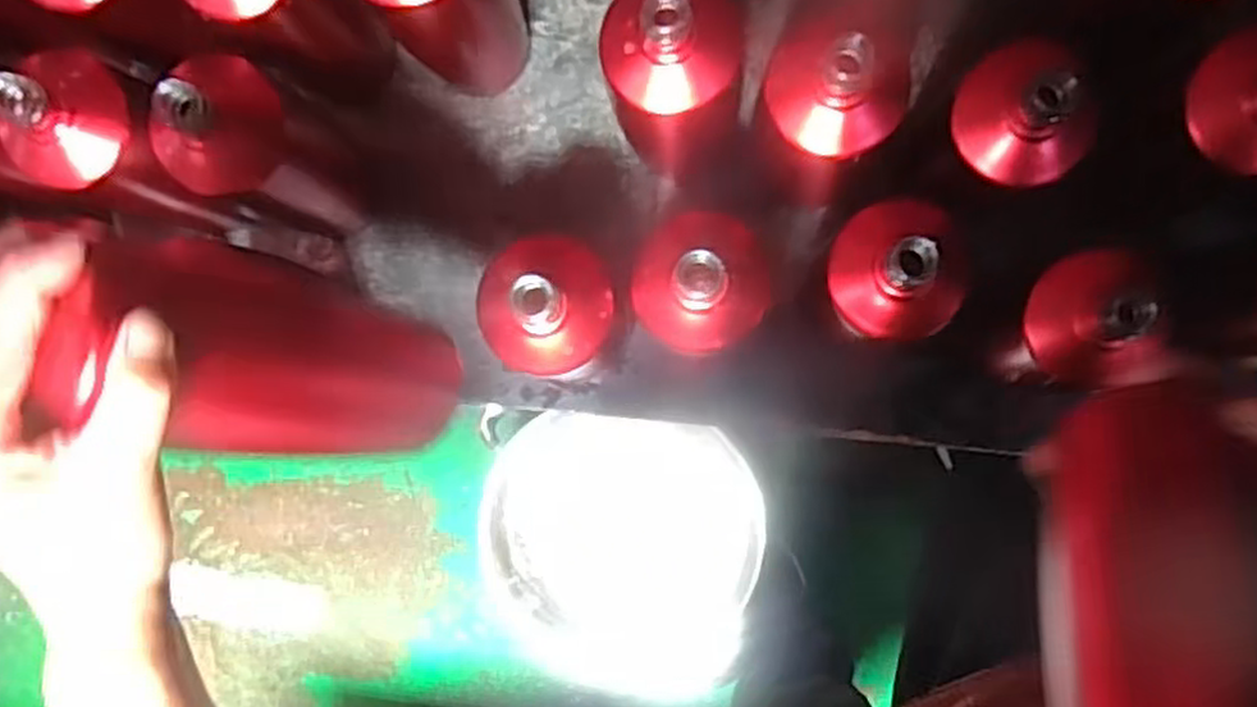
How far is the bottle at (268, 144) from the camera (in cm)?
55.9
